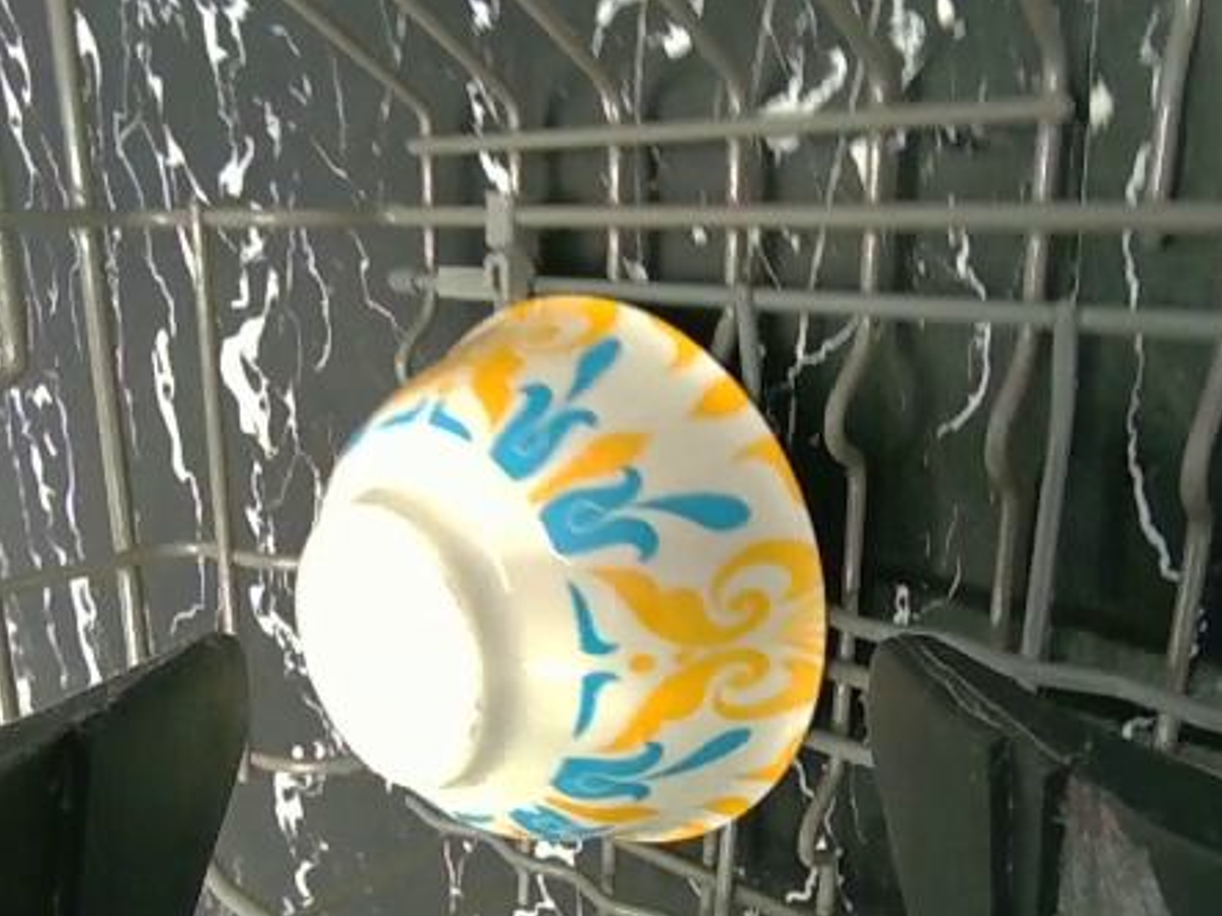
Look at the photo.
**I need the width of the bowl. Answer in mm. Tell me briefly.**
Roughly 99 mm.

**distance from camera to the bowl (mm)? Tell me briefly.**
Roughly 182 mm.

